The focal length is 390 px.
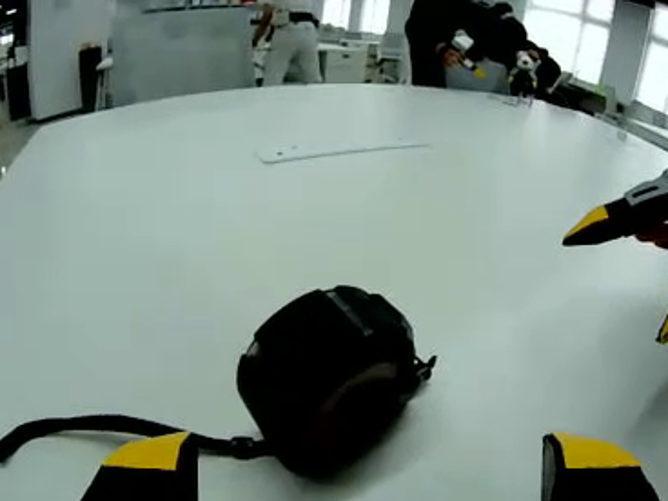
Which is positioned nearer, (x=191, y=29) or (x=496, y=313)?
(x=496, y=313)

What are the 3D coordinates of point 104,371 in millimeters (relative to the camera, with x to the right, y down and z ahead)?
(-165, 81, 226)

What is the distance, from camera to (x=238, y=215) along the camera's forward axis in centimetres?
41.3

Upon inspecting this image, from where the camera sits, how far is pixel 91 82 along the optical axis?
12.067 feet

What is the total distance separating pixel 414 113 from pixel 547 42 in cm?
567.1

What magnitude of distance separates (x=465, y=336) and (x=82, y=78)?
5.129 metres

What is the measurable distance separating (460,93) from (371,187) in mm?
1115

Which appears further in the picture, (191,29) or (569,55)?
(569,55)

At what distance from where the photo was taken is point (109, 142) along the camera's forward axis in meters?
0.643

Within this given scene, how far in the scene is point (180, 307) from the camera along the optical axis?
0.286 m

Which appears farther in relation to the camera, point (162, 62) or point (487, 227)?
point (162, 62)

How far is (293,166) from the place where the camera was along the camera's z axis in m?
0.544

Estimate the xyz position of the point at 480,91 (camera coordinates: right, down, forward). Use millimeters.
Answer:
(619, -706, 1492)

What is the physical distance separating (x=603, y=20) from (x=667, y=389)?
6153 mm

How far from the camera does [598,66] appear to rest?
13.573 ft

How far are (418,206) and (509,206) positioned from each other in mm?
139

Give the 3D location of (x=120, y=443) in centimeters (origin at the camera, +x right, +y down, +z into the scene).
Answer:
(-12.9, 10.9, 17.8)

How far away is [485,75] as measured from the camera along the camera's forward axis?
4.724 feet

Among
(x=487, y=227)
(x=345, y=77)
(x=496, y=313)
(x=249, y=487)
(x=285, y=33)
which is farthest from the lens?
(x=345, y=77)

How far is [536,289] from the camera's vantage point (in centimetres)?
32.9

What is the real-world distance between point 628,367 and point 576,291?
0.349 feet

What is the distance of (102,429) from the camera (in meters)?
0.170

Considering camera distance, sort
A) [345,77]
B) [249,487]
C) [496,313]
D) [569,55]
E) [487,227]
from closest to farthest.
[249,487], [496,313], [487,227], [345,77], [569,55]
